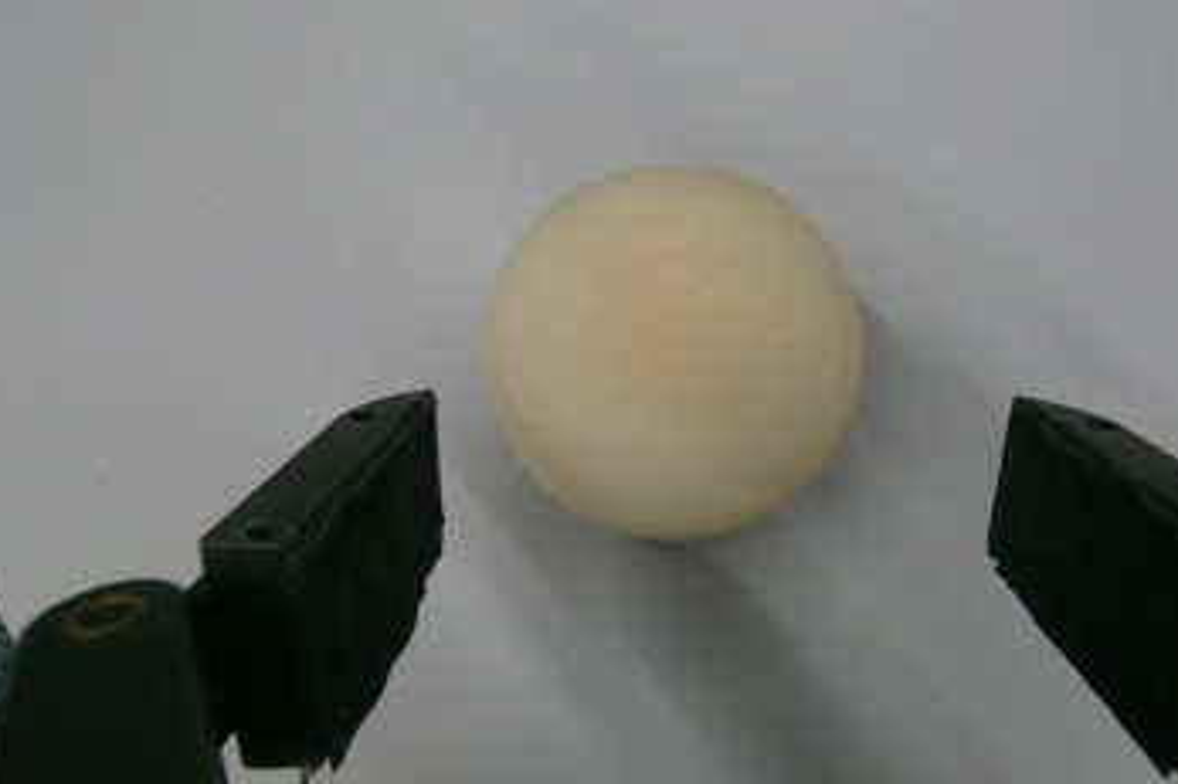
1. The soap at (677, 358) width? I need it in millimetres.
63 millimetres
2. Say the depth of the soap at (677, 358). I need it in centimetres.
11.7 centimetres
